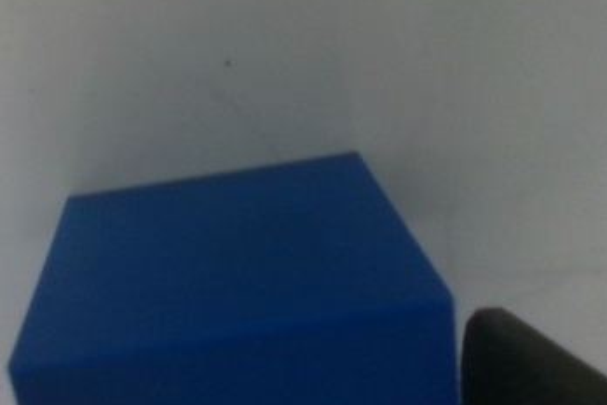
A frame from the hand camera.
Seen from the camera, the blue cube @ [236, 322] lies at a depth of 92mm.
To be aimed dead at the blue cube @ [236, 322], I should move in my camera view up.
Compared with the fingertips, the blue cube @ [236, 322] sits off to the side by 2mm to the left.
